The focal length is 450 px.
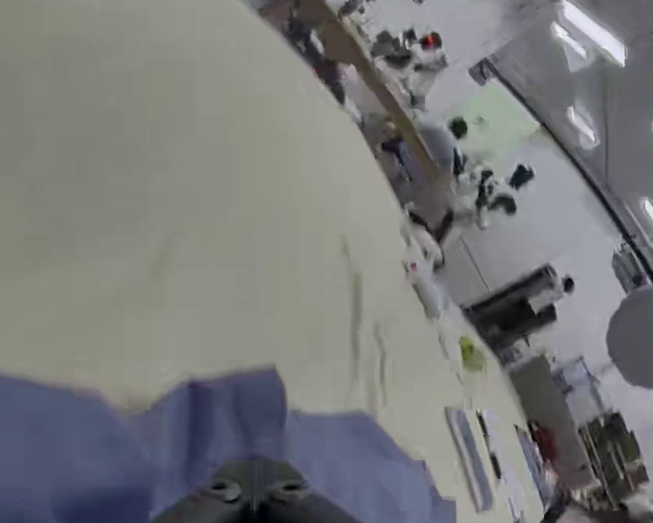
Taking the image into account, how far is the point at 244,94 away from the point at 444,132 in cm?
402.6

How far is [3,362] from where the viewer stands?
0.381 feet

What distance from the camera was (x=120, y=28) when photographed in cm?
30.9

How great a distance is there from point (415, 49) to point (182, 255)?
15.455 feet

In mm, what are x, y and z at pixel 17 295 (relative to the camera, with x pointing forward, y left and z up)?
(133, 110, -12)

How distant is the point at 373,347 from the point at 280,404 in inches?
7.96

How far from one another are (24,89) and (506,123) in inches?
225.83

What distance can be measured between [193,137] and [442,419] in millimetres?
443

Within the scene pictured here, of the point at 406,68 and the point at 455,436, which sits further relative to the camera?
the point at 406,68

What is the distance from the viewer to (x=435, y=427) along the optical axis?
49.8 centimetres

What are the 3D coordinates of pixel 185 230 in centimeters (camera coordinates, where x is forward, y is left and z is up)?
(25.4, 8.3, 1.8)

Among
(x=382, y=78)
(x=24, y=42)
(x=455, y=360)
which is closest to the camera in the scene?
(x=24, y=42)

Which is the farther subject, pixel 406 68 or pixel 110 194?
pixel 406 68

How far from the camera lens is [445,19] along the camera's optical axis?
624.3cm

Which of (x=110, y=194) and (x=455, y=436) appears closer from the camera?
(x=110, y=194)

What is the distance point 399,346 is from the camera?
0.526m

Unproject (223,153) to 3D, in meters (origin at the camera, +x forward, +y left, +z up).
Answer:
(0.361, 0.085, 0.091)

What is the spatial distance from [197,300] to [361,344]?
0.222 m

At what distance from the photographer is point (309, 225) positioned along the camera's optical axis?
45.8 centimetres

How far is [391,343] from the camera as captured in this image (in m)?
0.503

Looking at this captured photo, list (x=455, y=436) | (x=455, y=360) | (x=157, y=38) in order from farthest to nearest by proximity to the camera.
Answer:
(x=455, y=360) > (x=455, y=436) > (x=157, y=38)

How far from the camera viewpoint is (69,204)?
0.178 m

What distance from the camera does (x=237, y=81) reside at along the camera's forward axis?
0.511m
